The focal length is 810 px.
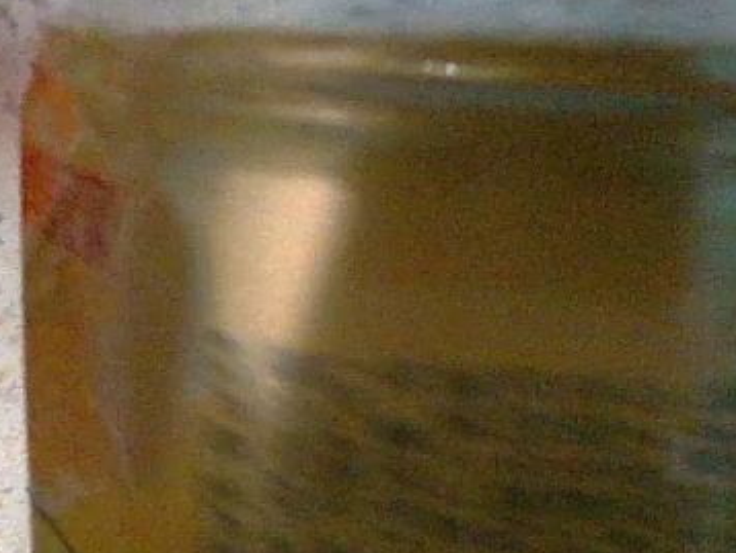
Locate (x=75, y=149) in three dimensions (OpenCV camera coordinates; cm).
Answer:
(-3.9, -1.7, 10.6)

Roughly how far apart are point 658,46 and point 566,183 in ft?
0.057

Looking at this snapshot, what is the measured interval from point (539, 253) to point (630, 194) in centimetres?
1.1

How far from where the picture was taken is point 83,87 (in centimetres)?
10.4

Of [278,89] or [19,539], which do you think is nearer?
[278,89]

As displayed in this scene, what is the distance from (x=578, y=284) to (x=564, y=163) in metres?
0.013

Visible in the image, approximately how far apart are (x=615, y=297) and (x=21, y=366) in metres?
0.088

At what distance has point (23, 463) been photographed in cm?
12.8

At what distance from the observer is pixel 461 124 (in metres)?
0.087

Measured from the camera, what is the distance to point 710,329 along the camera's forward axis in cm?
8.7

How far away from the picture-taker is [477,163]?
8.7cm

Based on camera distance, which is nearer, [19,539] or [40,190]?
[40,190]

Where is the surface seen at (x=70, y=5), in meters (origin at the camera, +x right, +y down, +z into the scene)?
(-0.039, -0.035, 0.103)

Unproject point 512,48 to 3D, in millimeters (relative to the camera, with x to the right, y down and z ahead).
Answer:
(15, -24, 86)

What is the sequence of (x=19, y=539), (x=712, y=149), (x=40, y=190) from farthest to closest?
(x=19, y=539)
(x=40, y=190)
(x=712, y=149)

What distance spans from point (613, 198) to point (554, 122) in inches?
0.40

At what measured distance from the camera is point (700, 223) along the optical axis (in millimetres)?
86

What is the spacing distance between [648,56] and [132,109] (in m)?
0.061

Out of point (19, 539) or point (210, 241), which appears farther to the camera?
point (19, 539)

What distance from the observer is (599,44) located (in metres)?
0.088

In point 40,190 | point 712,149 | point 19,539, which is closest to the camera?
point 712,149

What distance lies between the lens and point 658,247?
0.086 meters

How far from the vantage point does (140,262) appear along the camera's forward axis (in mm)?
100
